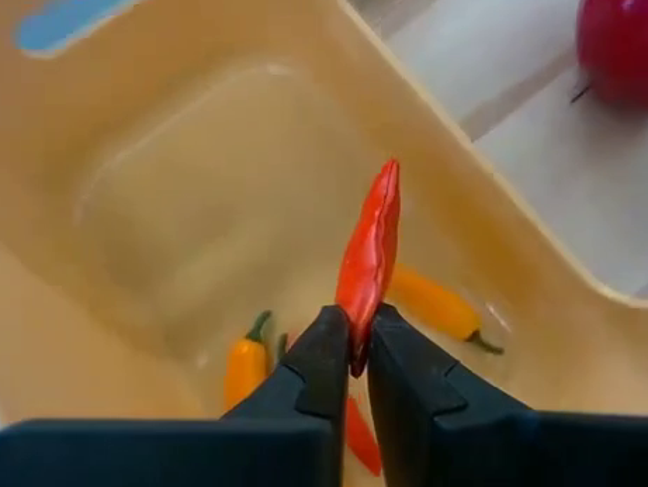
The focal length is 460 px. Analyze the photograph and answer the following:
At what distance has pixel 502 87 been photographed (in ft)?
0.650

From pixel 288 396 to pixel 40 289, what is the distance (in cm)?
11.3

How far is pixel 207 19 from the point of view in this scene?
165 mm

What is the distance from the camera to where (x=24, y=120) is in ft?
0.480

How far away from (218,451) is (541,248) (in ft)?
0.405

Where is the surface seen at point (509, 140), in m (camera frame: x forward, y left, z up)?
(0.193, -0.078, 0.044)

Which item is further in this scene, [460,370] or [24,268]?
[24,268]

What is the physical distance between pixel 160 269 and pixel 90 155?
2.07 inches

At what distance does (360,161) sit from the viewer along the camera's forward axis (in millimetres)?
186

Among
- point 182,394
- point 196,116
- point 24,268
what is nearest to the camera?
point 24,268

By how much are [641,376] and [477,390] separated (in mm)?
82

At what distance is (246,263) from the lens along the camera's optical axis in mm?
179

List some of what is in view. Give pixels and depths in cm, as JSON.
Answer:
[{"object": "yellow basket", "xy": [145, 204], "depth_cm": 18.2}]

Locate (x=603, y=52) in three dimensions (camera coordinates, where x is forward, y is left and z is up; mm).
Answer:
(165, -101, 69)

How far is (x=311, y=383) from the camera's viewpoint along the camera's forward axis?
0.066m

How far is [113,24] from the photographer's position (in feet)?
0.474

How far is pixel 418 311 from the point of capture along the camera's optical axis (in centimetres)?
17.2

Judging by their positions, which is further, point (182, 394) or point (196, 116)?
point (196, 116)
